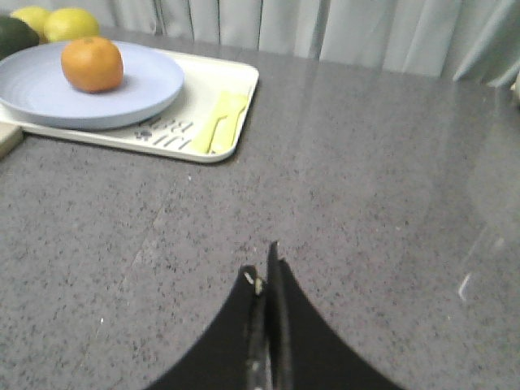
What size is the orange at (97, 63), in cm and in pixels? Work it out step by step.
Physical size ≈ 7.0 cm
Edge pixels: (63, 70), (121, 59)
Size in the image = √((121 − 63)² + (70 − 59)²) = 59 px
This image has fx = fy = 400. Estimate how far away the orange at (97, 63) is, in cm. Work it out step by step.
Distance = focal length × physical size / size in the image = 400 × 7.0 / 59 = 47.5 cm
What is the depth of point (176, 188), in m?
0.390
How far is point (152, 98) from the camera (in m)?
0.539
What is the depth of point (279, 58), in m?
0.709
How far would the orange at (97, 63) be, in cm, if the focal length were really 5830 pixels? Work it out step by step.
Distance = focal length × physical size / size in the image = 5830 × 7.0 / 59 = 691.7 cm
